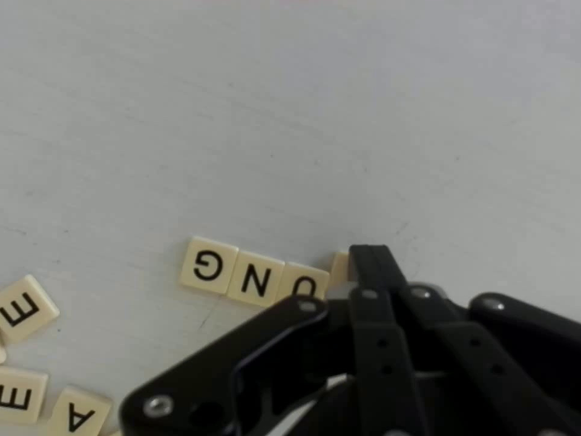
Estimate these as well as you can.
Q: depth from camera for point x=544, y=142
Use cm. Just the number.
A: 18.9
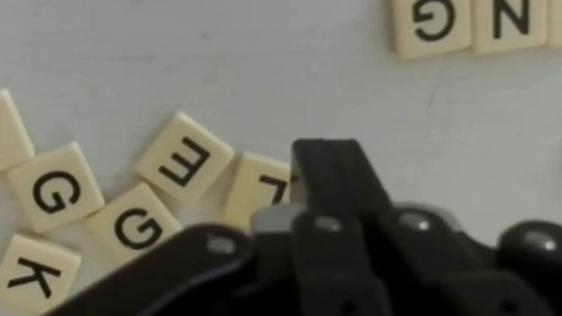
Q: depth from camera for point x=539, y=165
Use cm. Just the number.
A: 21.5
